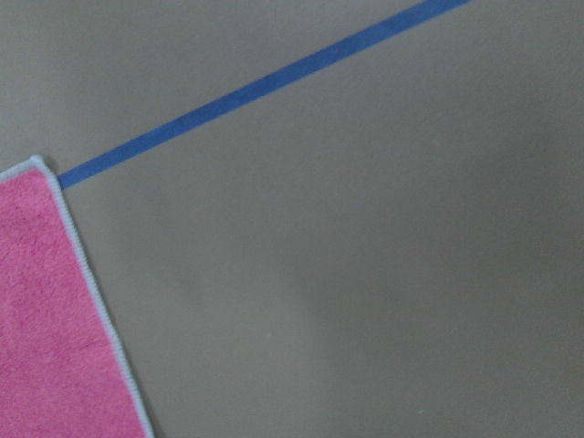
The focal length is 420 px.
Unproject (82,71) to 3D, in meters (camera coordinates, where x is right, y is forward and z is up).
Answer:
(-0.133, 0.267, 0.093)

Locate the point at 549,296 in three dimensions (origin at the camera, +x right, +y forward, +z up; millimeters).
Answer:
(132, 214, -40)

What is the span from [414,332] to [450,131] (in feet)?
0.359

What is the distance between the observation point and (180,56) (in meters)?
0.252

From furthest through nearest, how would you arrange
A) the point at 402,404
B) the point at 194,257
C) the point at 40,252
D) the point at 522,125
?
the point at 40,252 > the point at 194,257 > the point at 402,404 > the point at 522,125

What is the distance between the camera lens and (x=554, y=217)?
0.212 m

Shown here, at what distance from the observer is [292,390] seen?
24.8 centimetres

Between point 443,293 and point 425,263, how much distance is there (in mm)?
18

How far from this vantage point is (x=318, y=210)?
238 millimetres

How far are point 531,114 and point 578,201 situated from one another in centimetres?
4.9

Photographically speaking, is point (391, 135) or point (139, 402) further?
point (139, 402)

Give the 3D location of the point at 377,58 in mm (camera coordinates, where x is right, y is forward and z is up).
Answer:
(46, 227, 85)

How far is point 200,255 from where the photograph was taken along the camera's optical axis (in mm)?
256

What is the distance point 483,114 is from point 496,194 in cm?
4.2

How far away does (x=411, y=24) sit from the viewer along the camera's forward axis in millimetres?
222

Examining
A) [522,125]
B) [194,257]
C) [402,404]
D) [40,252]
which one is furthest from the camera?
[40,252]

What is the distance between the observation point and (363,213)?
0.233 metres

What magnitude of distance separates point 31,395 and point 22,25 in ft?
0.822

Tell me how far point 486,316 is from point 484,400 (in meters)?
0.046

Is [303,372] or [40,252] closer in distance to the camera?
[303,372]

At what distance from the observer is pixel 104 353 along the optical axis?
10.75 inches

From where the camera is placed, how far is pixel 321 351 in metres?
0.243
